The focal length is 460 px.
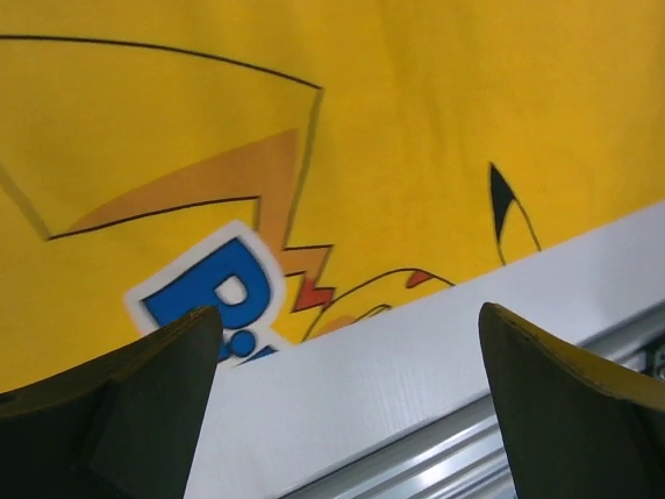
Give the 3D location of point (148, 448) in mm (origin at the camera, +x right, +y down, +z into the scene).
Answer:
(-40, 43, 98)

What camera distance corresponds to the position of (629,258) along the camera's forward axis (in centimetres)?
38.1

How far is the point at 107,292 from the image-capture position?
23.5 centimetres

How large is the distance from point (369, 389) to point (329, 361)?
0.043 metres

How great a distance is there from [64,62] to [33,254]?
0.293 ft

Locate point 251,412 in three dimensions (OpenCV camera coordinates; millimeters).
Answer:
(-52, 104, 290)

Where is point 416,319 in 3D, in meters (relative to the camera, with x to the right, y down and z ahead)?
(0.059, 0.049, 0.316)

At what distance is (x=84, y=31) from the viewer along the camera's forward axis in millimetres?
200

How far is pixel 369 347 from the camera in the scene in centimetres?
30.8

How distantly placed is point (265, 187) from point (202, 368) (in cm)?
13.4

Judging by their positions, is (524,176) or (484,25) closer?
(484,25)

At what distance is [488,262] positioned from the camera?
323mm

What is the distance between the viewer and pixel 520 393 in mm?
111

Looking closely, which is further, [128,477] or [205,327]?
[205,327]

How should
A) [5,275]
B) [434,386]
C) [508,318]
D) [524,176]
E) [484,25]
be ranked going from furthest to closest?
[434,386]
[524,176]
[484,25]
[5,275]
[508,318]

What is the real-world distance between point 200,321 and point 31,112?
14.3 centimetres

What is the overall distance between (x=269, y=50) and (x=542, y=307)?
0.920 feet

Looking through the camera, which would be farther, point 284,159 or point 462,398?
point 462,398

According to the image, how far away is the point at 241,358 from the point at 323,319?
0.183ft

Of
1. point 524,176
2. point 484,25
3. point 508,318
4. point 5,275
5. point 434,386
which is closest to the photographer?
point 508,318

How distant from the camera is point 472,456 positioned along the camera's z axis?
38.0 cm

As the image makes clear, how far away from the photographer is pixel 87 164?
21.5 cm

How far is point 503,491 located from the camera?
1.333 ft
